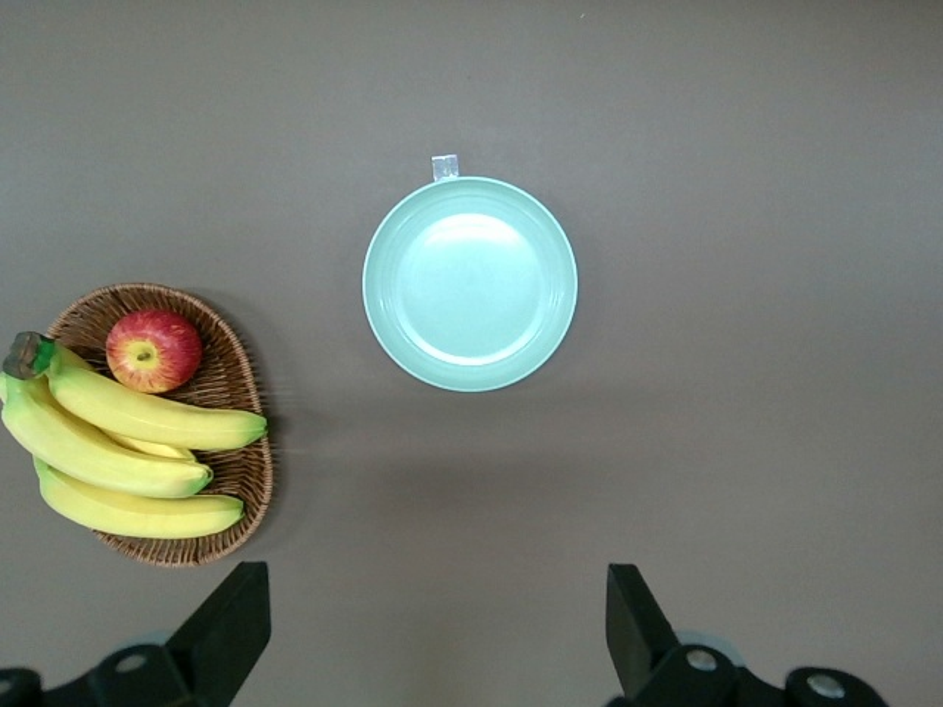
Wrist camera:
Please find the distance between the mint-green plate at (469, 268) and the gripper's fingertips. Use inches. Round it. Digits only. 16
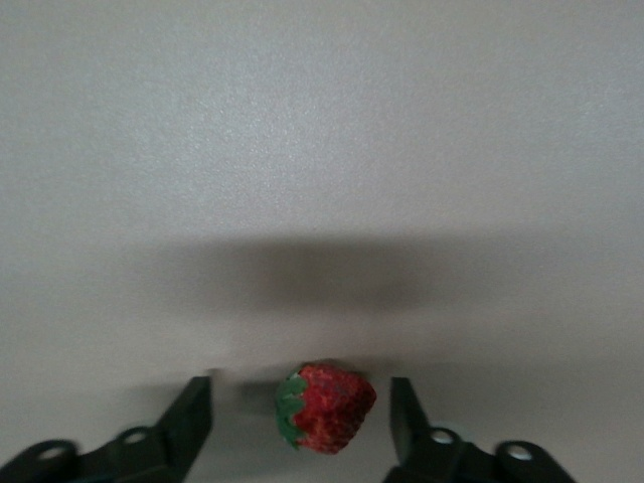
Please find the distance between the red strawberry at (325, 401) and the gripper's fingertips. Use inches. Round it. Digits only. 1
